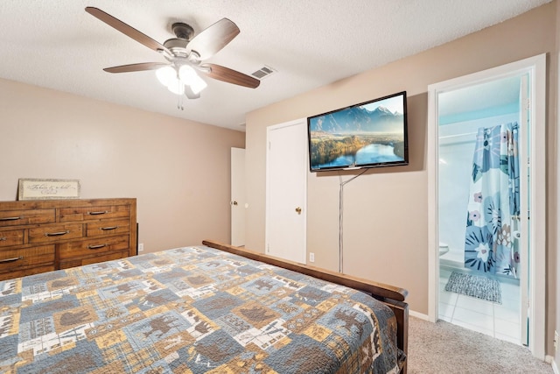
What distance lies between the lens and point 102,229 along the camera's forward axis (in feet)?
9.62

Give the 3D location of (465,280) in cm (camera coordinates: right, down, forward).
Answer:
(246, 125, 326)

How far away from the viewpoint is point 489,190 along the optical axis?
10.7 ft

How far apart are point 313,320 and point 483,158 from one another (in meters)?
3.62

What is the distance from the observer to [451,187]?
380cm

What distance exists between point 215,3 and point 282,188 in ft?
7.46

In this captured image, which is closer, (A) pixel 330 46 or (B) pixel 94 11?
(B) pixel 94 11

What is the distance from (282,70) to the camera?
2604 millimetres

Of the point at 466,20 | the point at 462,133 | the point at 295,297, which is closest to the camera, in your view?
the point at 295,297

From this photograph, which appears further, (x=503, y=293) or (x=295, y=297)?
(x=503, y=293)

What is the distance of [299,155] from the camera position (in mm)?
3273

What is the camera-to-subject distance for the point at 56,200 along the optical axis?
2.88 metres

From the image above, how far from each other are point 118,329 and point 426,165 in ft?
7.99

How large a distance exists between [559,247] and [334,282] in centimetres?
143

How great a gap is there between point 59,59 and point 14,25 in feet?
1.69

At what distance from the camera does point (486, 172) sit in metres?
3.29

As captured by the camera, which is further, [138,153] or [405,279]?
[138,153]

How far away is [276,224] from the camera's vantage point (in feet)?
11.7

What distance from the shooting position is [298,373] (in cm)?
73

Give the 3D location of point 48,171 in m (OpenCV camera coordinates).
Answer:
(-2.87, -0.20, 3.04)

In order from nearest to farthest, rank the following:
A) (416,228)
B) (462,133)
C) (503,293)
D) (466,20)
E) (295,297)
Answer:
(295,297)
(466,20)
(416,228)
(503,293)
(462,133)

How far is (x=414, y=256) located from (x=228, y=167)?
12.0 feet

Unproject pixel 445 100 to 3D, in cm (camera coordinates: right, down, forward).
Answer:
(221, -115, 326)
